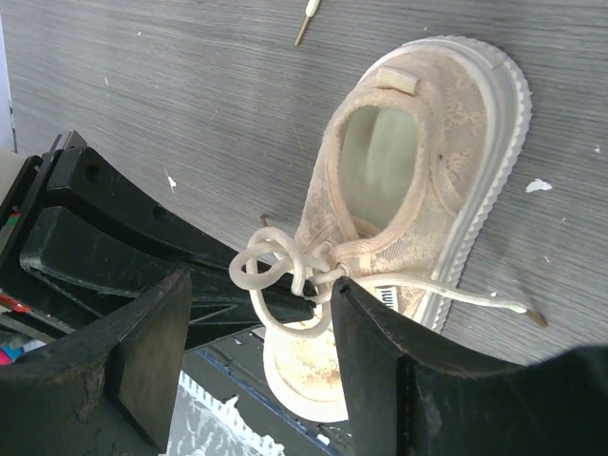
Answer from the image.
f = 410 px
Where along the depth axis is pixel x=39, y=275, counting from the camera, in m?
0.130 m.
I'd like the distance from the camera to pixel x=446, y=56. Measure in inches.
It's about 6.7 in away.
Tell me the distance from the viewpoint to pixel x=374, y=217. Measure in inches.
Its depth is about 7.5 in.
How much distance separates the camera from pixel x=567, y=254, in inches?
Pixel x=567, y=254 sits about 8.3 in away.
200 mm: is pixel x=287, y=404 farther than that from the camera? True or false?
true
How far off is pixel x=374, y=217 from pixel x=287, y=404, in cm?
roughly 16.1 cm
